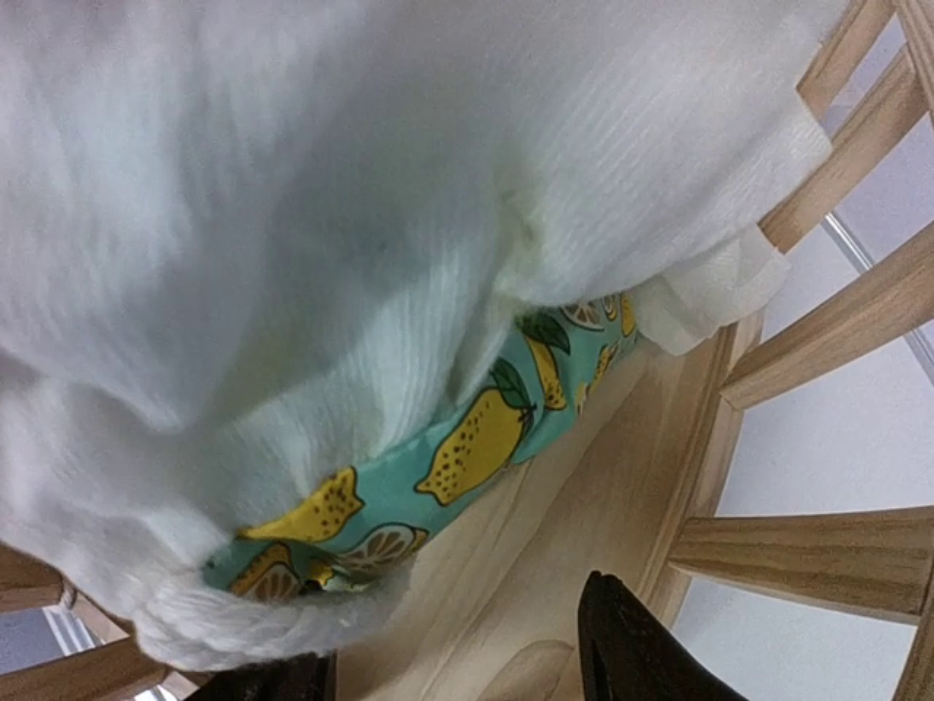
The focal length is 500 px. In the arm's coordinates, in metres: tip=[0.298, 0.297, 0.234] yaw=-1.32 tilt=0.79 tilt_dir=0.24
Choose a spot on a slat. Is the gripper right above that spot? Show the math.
Slat: pixel (886, 303)
Spot straight below the gripper: (457, 554)
Offset right in the image ≈ 0.132 m
Offset up in the image ≈ 0.068 m
Image right, in the arm's axes = (cos(yaw), sin(yaw)) = (cos(-1.32), sin(-1.32)) = (0.248, -0.969)
Image up, in the arm's axes = (-sin(yaw), cos(yaw)) = (0.969, 0.248)
Move = offset right × image right + offset up × image up = 0.132 × (0.248, -0.969) + 0.068 × (0.969, 0.248) = (0.099, -0.111) m
Goal = tip + move = (0.298, 0.297) + (0.099, -0.111) = (0.397, 0.186) m
Length of the move = √(0.099² + (-0.111)²) = 0.149 m
Lined up (within 0.02 m)? 0.149 ≥ 0.02, so no
